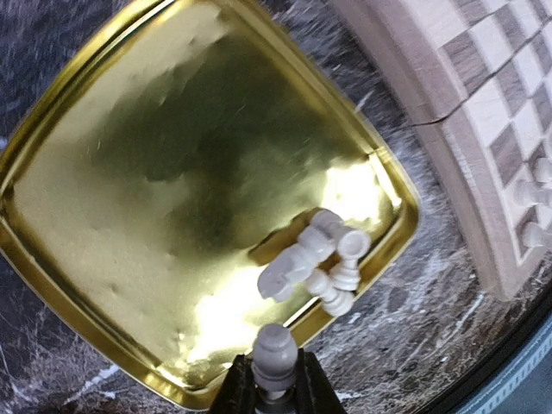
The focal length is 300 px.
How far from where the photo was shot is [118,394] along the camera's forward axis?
5.81 inches

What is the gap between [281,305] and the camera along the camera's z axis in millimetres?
149

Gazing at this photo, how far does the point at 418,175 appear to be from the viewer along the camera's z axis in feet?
0.493

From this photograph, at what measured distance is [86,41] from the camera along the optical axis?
112 millimetres

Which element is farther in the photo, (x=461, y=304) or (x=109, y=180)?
(x=461, y=304)

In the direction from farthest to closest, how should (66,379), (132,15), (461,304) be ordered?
(461,304) > (66,379) > (132,15)

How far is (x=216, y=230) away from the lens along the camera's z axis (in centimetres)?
13.6

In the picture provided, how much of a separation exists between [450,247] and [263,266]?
4.72 inches

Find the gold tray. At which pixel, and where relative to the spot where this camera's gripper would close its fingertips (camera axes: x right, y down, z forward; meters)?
[130,172], offset (-0.066, -0.070, 0.033)

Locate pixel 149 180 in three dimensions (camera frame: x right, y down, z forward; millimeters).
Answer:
(-54, -12, 127)

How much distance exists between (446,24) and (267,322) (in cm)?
18.2

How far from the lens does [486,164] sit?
5.05 inches

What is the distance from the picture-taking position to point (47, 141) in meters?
0.115

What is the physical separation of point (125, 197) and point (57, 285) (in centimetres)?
6.5

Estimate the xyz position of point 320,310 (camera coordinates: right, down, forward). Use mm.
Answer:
(27, 53, 148)

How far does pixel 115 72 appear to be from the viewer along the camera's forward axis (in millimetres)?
115

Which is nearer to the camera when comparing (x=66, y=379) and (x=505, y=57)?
(x=505, y=57)

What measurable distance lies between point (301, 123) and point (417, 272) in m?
0.112
